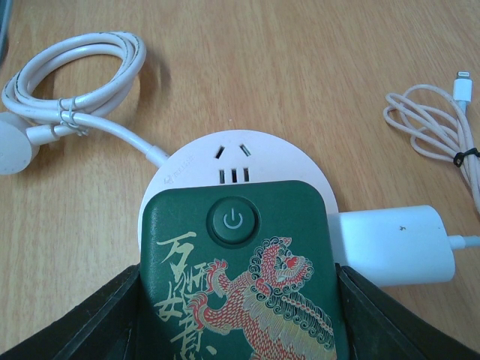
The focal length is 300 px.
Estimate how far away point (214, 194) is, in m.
0.089
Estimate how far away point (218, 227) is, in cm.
8.5
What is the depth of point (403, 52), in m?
0.214
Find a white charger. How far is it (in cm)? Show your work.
Pixel: (394, 246)
Edge pixels: (402, 208), (409, 284)
Size in the image = √((409 − 402)² + (284 − 208)²) = 76 px
Actual size ≈ 2.5 cm
Depth = focal length × actual size ÷ size in the image = 300 × 2.5 ÷ 76 = 9.9 cm
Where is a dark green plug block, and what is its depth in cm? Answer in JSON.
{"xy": [240, 278], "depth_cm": 8.0}
